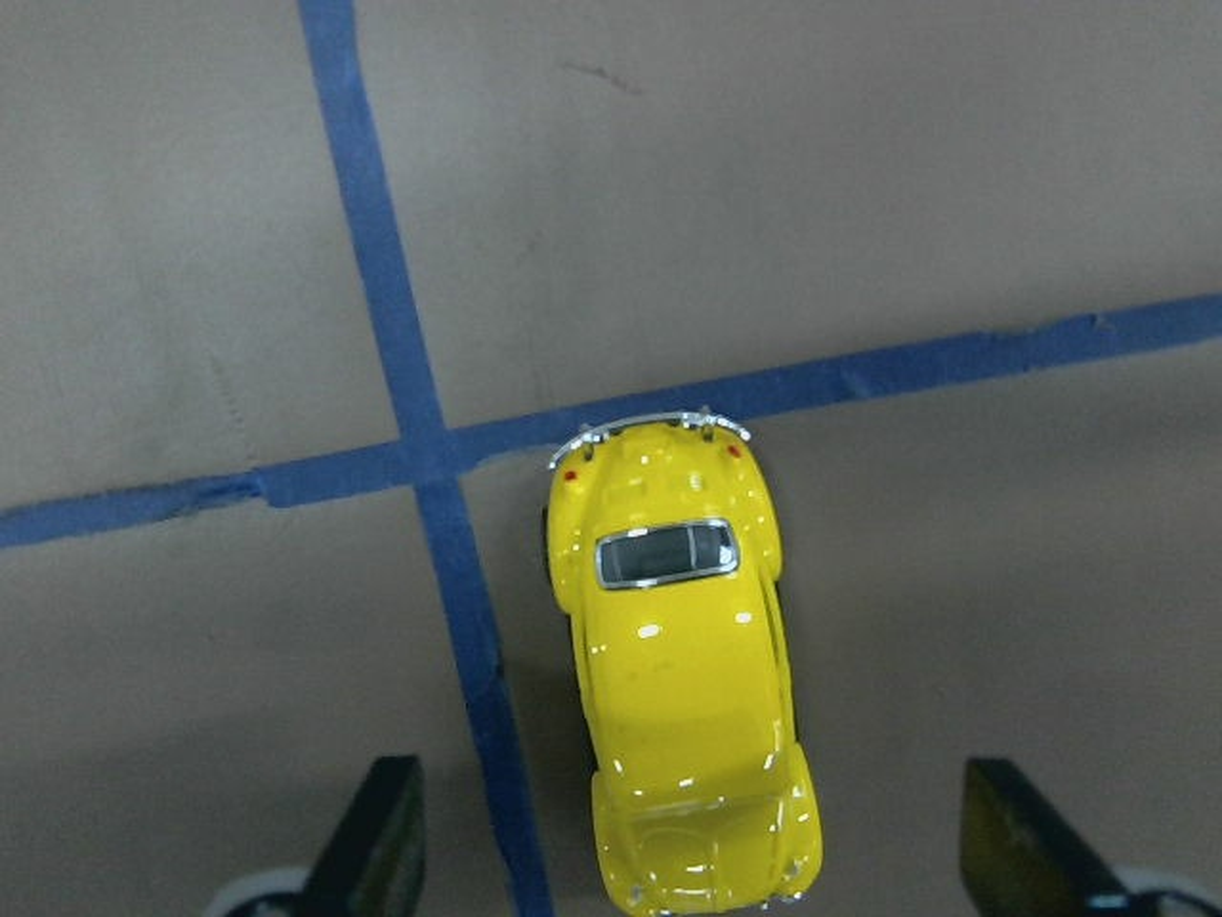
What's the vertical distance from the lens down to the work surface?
Around 19.2 cm
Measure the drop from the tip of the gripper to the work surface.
Around 4.3 cm
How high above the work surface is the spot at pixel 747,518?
Around 2.4 cm
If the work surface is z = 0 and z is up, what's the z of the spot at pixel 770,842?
Around 2.9 cm
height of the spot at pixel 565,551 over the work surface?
Around 2.2 cm
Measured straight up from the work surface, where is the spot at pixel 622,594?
Around 3.2 cm
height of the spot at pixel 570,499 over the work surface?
Around 1.8 cm
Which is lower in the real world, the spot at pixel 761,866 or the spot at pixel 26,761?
The spot at pixel 26,761
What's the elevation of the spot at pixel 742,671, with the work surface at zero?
Around 3.5 cm
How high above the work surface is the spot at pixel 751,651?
Around 3.5 cm
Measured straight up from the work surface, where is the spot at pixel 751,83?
Around 0.0 cm
